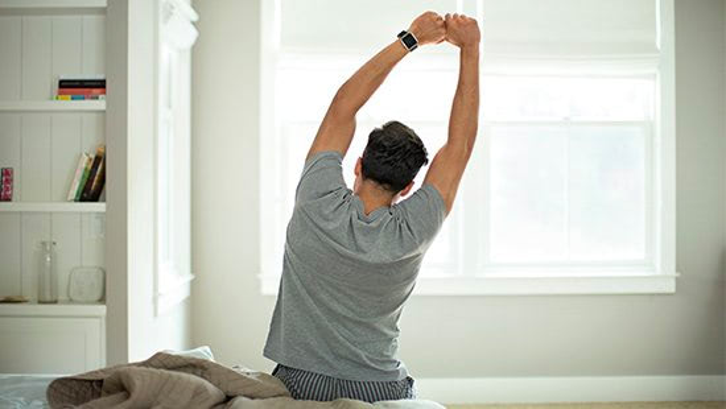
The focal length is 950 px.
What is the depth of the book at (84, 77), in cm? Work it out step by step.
Edge pixels: (57, 76), (105, 76)
True size ≈ 19.9 cm
Size in pixels = 105 - 57 = 48 px
Distance from the camera = focal length · true size / size in pixels = 950 · 19.9 / 48 = 393.9 cm
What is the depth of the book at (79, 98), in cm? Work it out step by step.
Edge pixels: (54, 97), (104, 97)
True size ≈ 20.6 cm
Size in pixels = 104 - 54 = 50 px
Distance from the camera = focal length · true size / size in pixels = 950 · 20.6 / 50 = 391.4 cm
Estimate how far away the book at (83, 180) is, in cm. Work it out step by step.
Edge pixels: (88, 153), (76, 201)
True size ≈ 20.5 cm
Size in pixels = √((88 - 76)² + (201 - 153)²) = 49 px
Distance from the camera = focal length · true size / size in pixels = 950 · 20.5 / 49 = 397.4 cm
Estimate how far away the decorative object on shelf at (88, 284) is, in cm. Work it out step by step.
Edge pixels: (67, 284), (105, 284)
True size ≈ 15.6 cm
Size in pixels = 105 - 67 = 38 px
Distance from the camera = focal length · true size / size in pixels = 950 · 15.6 / 38 = 390.0 cm
